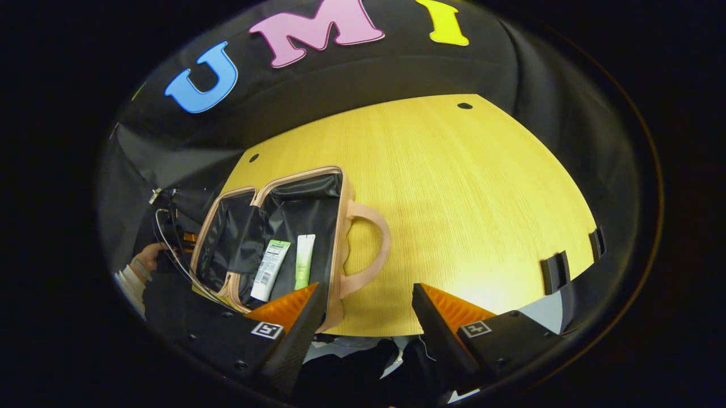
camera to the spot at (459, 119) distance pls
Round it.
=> 42 centimeters
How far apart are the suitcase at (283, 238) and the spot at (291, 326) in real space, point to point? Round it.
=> 31 centimeters
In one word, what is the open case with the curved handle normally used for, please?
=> Storage
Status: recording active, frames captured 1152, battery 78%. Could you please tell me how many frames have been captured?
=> 1152 frames have been captured.
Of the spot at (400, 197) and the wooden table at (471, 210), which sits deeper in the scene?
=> the spot at (400, 197)
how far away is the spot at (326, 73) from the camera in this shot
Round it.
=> 40 centimeters
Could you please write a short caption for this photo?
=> An open case holding two tubes rests on a wooden table in front of a gripper.
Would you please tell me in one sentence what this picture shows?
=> A wide-angle view shows a gripper over a light wooden table with an open case containing two tubes, and colourful letters on a dark backdrop behind it.
